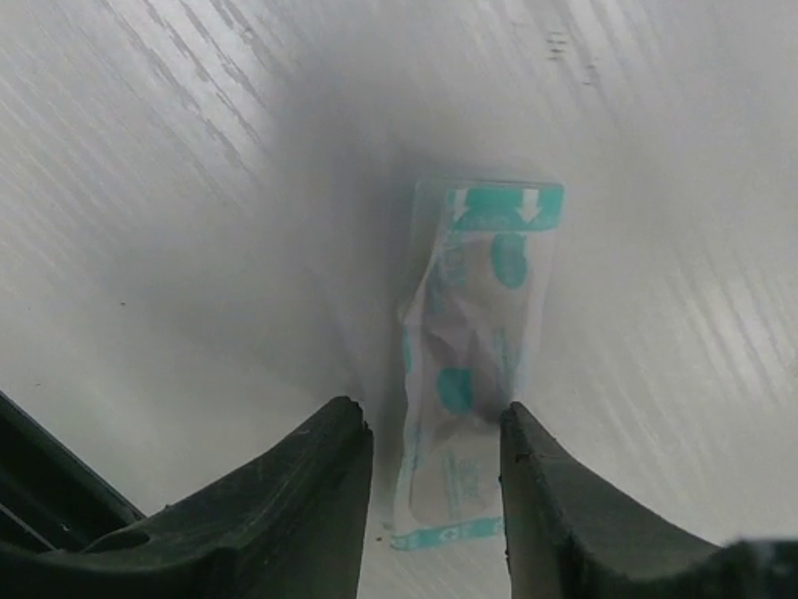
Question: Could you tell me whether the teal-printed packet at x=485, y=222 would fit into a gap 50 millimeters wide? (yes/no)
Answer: yes

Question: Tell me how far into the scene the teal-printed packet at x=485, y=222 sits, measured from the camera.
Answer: 13.6 centimeters, roughly.

